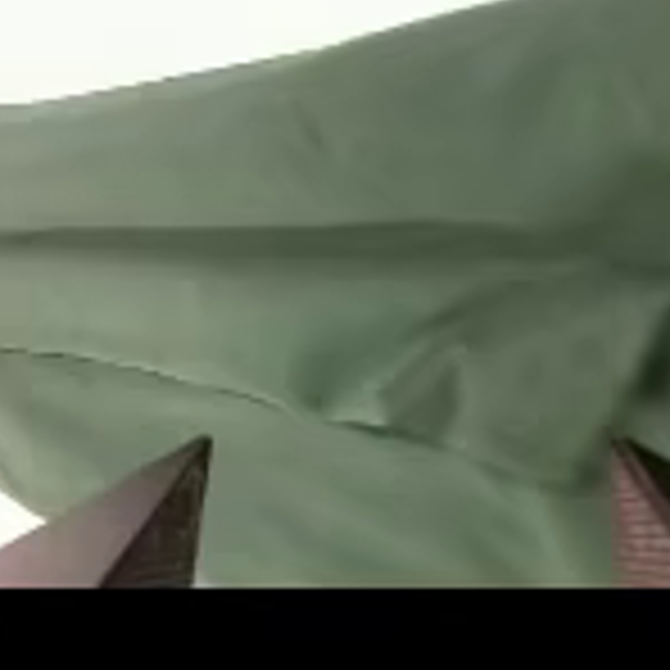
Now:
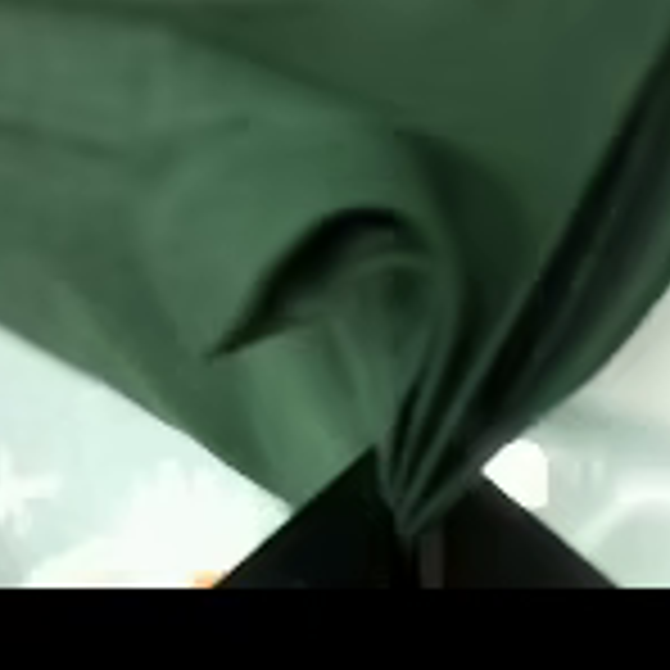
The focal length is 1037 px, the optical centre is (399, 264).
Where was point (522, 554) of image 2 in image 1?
on the gripper
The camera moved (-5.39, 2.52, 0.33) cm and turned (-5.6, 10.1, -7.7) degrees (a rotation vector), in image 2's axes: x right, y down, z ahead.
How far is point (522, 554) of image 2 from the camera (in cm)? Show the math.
In image 1: it moves with the camera, so can't triangulate
Depth ≈ 14.1 cm
